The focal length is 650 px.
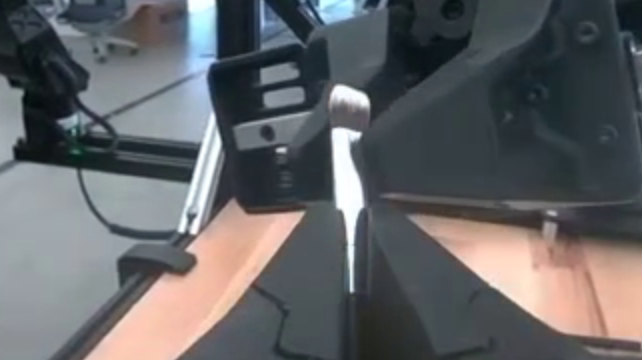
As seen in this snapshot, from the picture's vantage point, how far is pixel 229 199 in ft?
2.143

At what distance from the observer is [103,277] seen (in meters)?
2.014

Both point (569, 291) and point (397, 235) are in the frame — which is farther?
point (569, 291)

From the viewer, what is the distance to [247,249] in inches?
22.10

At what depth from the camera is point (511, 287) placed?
0.524 meters

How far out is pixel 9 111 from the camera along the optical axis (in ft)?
11.709

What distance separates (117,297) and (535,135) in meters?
0.394

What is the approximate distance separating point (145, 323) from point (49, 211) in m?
2.183

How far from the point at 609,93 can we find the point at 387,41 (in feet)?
0.203

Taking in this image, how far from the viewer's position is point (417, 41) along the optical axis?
186 mm

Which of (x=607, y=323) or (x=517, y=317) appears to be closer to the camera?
(x=517, y=317)

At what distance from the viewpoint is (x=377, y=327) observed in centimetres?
8.8

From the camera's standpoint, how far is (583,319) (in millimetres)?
485

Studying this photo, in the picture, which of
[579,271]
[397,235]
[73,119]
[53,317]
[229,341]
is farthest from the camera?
[53,317]

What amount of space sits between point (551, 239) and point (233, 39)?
34.5cm

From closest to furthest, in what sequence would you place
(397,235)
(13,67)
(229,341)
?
(229,341), (397,235), (13,67)

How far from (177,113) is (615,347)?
3.183m

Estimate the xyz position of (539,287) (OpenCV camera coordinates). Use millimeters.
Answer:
(169, 82, 522)

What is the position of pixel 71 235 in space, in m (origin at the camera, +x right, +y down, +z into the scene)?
(-0.882, 0.192, 2.258)

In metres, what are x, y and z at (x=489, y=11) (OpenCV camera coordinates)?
(0.043, -0.043, 0.164)

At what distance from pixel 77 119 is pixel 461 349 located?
75.3 cm

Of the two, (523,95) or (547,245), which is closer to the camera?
(523,95)

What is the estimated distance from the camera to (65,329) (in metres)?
1.760
